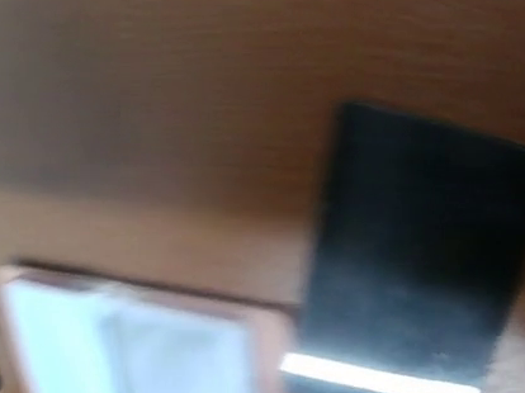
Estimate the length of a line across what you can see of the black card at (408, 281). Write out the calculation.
Physical size ≈ 5.2 cm
Edge pixels: (313, 259), (510, 306)
Size in pixels = √((510 - 313)² + (306 - 259)²) = 203 px
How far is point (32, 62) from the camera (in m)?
0.182
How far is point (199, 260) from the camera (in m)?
0.162
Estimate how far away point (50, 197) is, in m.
0.193
